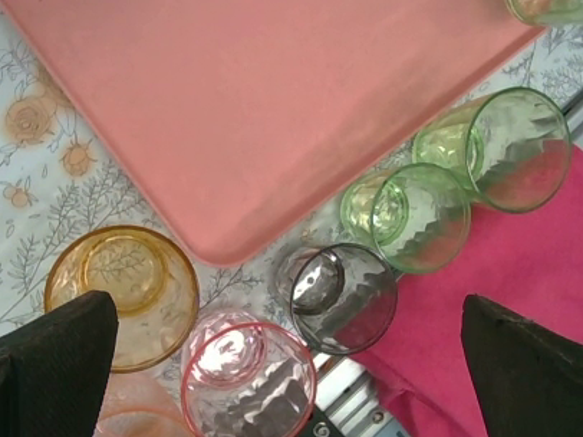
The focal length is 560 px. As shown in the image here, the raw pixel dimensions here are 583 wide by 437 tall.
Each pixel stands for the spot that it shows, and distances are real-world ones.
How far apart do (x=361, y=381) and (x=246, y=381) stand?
9.9 centimetres

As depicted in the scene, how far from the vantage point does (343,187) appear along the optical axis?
0.42 metres

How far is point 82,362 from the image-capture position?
0.405 ft

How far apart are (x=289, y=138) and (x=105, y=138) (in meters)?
0.13

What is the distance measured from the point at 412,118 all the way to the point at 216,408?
26.5cm

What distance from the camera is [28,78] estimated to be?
0.37 metres

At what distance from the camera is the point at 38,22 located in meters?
0.36

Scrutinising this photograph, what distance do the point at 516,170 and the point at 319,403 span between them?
23.6 centimetres

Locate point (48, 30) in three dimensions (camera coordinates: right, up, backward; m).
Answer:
(-0.159, 0.122, -0.365)

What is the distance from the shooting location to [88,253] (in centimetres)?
38.0

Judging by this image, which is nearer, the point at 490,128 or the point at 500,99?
the point at 500,99

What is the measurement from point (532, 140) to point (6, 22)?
1.201 feet

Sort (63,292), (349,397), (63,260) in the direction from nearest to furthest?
(63,260), (63,292), (349,397)

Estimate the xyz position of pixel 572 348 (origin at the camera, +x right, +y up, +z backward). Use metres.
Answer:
(0.051, -0.024, -0.102)

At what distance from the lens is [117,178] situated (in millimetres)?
387

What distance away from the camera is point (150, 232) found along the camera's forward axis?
0.31 meters

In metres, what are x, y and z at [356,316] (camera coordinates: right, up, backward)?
(0.046, -0.070, -0.401)

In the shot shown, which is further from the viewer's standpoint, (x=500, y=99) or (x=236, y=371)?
(x=236, y=371)

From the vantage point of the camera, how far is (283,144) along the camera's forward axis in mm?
417

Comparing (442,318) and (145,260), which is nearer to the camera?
(145,260)

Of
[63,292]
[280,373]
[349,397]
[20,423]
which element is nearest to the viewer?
[20,423]

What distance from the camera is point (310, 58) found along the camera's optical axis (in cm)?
41.8

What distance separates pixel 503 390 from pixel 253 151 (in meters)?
0.31
